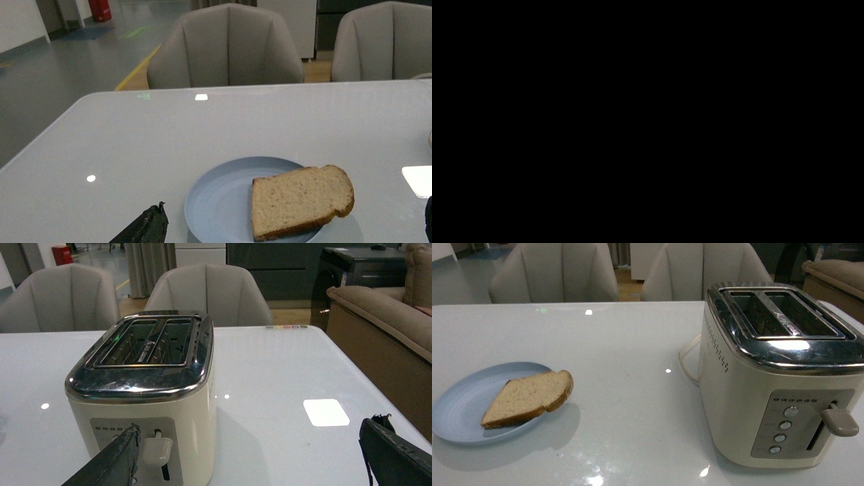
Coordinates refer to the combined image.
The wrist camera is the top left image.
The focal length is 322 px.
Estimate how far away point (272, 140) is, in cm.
62.2
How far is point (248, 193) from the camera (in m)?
0.48
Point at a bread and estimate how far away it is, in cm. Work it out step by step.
Position in the image: (298, 199)
Endpoints: (251, 212), (352, 188)
Span in pixels = sqrt((352 - 251)^2 + (212 - 188)^2) = 104 px
Actual span ≈ 13.6 cm
Distance from the camera = focal length * actual span / span in pixels = 322 * 13.6 / 104 = 42.1 cm
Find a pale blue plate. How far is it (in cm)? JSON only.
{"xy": [219, 209], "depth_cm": 45.0}
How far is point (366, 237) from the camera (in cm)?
40.5
